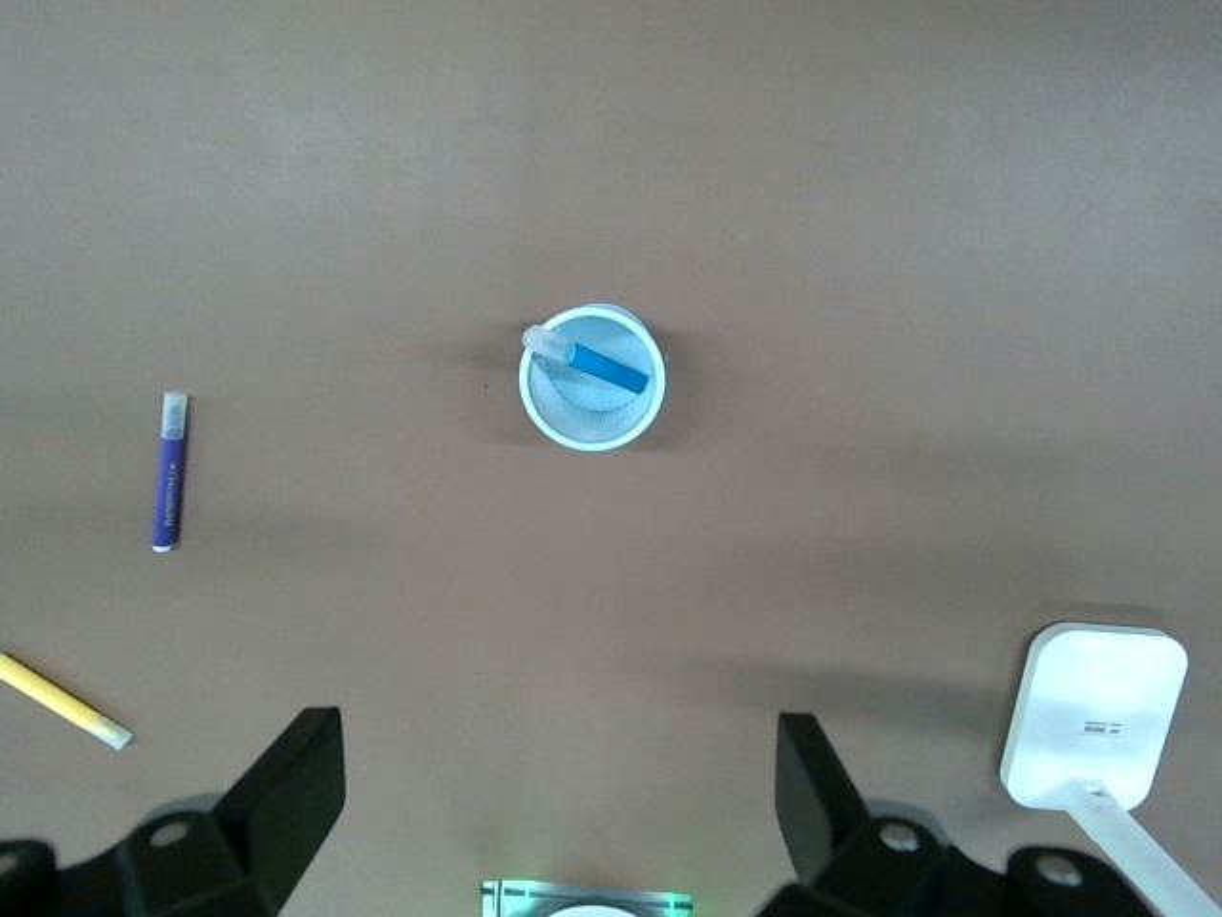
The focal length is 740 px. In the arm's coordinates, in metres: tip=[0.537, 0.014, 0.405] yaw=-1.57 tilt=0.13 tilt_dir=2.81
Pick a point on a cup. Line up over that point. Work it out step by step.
Cup: at (596, 411)
Spot straight below the gripper: (614, 437)
Error right in the image ≈ -0.015 m
Error up in the image ≈ 0.003 m
Image right, in the arm's axes = (cos(yaw), sin(yaw)) = (cos(-1.57), sin(-1.57)) = (0.001, -1.000)
Image up, in the arm's axes = (-sin(yaw), cos(yaw)) = (1.000, 0.001)
Move = error right × image right + error up × image up = -0.015 × (0.001, -1.000) + 0.003 × (1.000, 0.001) = (0.003, 0.015) m
Target = tip + move = (0.537, 0.014) + (0.003, 0.015) = (0.540, 0.029) m
Distance to move = √(0.003² + 0.015²) = 0.015 m
Lined up before moving (within 0.02 m)? 0.015 < 0.02, so yes
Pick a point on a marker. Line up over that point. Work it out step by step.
Marker: at (592, 362)
Spot straight below the gripper: (614, 437)
Error right in the image ≈ -0.014 m
Error up in the image ≈ 0.046 m
Image right, in the arm's axes = (cos(yaw), sin(yaw)) = (cos(-1.57), sin(-1.57)) = (0.001, -1.000)
Image up, in the arm's axes = (-sin(yaw), cos(yaw)) = (1.000, 0.001)
Move = error right × image right + error up × image up = -0.014 × (0.001, -1.000) + 0.046 × (1.000, 0.001) = (0.046, 0.014) m
Target = tip + move = (0.537, 0.014) + (0.046, 0.014) = (0.583, 0.028) m
Distance to move = √(0.046² + 0.014²) = 0.048 m
Lined up before moving (within 0.02 m)? 0.048 ≥ 0.02, so no
